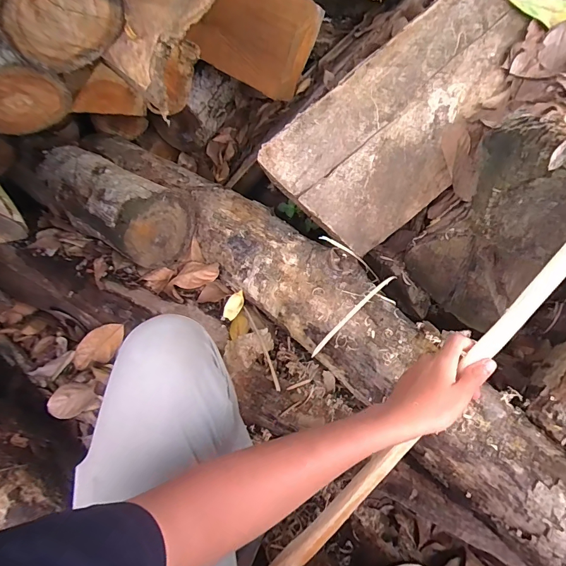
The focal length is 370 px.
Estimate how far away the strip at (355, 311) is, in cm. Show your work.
Edges: (311, 354), (392, 275)
Physical size ≈ 22.0 cm
Size in the image = √((392 − 311)² + (354 − 275)²) = 113 px
Distance = focal length × physical size / size in the image = 370 × 22.0 / 113 = 72.0 cm
